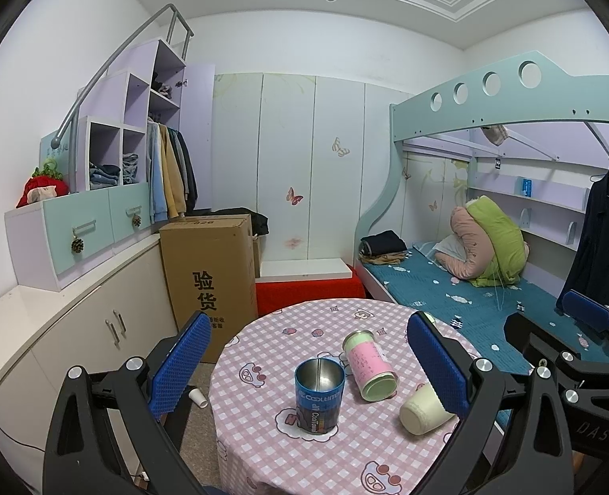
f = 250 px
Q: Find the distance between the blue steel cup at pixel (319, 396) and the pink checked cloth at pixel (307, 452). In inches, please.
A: Approximately 4.3 inches.
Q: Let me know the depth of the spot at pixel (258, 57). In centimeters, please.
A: Approximately 146.3 centimeters.
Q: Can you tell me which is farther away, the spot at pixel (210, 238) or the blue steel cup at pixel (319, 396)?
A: The spot at pixel (210, 238).
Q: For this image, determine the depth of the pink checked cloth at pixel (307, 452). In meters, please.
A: Approximately 0.259 meters.
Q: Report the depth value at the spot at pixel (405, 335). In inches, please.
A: Approximately 20.8 inches.
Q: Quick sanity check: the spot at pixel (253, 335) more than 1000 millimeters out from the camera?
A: No.
